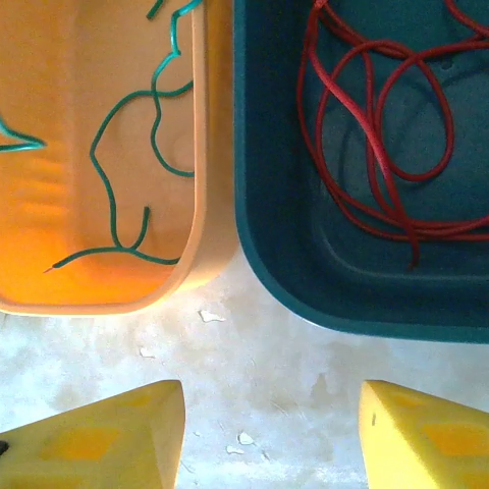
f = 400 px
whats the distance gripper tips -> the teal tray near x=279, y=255 3.4 in
